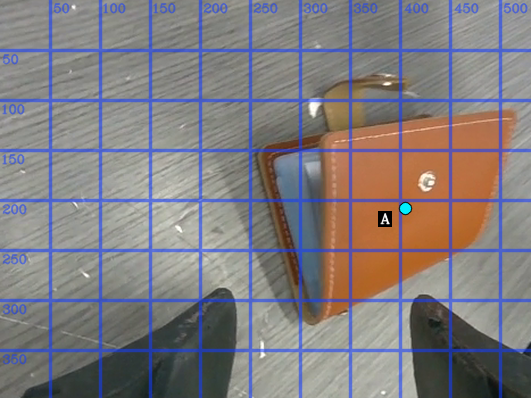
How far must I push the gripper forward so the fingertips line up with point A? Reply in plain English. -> 5.6 cm or so.
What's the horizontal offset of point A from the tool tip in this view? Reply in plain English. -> Just about 3.3 cm right.
